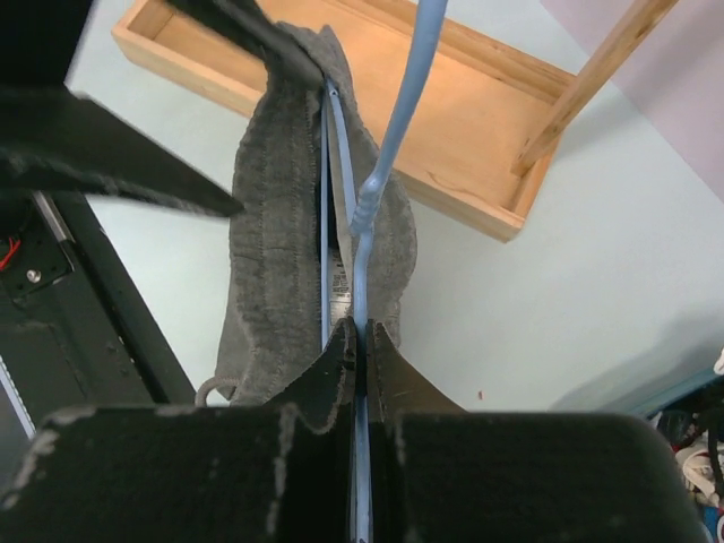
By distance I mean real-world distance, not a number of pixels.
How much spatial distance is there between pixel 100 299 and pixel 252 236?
0.38 m

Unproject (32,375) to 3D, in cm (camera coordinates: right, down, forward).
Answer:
(-37.7, 11.3, 49.2)

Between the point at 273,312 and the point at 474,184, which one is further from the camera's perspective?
the point at 474,184

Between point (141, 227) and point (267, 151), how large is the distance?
375 mm

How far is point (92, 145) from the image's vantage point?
14.4cm

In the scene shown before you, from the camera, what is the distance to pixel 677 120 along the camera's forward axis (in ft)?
1.94

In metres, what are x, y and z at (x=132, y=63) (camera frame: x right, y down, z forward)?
(-0.321, -0.288, 0.599)

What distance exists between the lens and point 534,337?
533 millimetres

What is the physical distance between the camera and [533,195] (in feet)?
1.73

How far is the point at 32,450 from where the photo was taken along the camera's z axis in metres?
0.03

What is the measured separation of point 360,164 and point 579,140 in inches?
20.09

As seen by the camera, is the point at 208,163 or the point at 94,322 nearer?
the point at 94,322

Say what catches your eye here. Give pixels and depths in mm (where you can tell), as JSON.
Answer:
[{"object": "shallow wooden tray", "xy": [487, 125], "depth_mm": 601}, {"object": "thin light-blue wire hanger", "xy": [390, 136]}]

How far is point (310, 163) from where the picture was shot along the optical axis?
244mm

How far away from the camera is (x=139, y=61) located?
0.59 metres

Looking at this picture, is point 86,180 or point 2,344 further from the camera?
point 2,344

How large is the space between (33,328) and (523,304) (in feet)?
1.90

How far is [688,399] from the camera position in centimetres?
45.1
